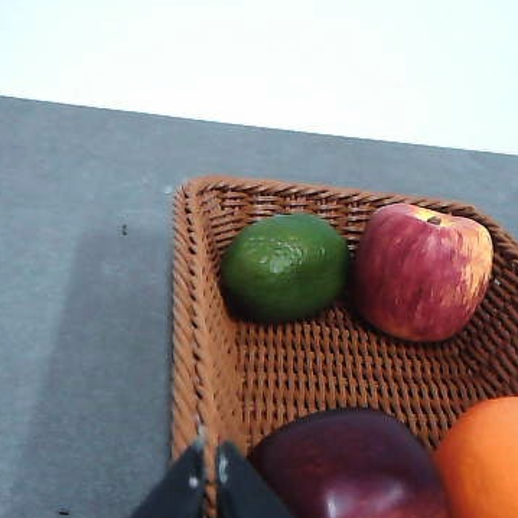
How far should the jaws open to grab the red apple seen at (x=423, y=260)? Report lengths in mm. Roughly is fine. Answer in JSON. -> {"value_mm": 69}
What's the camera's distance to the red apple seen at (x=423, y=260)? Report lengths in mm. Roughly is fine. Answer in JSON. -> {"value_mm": 332}
